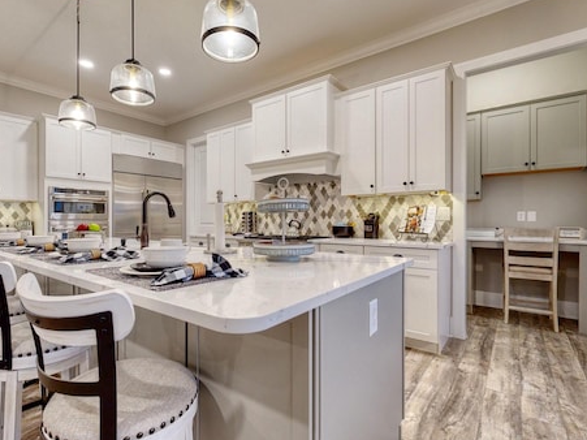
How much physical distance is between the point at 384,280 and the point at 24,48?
4385mm

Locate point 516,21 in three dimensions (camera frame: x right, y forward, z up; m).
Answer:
(1.84, 2.97, 1.67)

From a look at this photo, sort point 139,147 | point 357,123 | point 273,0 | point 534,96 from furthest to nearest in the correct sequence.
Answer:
1. point 139,147
2. point 534,96
3. point 357,123
4. point 273,0

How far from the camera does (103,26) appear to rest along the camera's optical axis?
3.07m

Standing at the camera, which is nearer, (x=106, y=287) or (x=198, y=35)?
(x=106, y=287)

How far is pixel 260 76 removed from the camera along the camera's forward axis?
4.30m

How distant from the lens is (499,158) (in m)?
4.24

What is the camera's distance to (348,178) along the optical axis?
3576mm

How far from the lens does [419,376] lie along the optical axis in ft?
7.93

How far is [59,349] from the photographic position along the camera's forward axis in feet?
3.89

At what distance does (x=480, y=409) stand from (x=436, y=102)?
237cm

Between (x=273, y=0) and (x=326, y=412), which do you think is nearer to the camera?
(x=326, y=412)

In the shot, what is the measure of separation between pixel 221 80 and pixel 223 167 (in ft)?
3.81

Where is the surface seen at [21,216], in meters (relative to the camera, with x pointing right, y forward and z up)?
(-3.65, 4.17, 0.05)

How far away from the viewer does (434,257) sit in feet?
9.28

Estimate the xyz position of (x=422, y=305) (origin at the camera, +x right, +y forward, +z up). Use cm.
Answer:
(105, 286, -70)

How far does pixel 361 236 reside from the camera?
3.82 meters

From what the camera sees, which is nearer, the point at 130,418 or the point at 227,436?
the point at 130,418

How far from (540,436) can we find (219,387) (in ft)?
5.65

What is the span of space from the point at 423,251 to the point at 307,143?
5.22 ft

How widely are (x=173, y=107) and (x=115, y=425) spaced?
5373 mm

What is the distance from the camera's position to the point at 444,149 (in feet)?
9.99

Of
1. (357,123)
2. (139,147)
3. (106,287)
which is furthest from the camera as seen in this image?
(139,147)
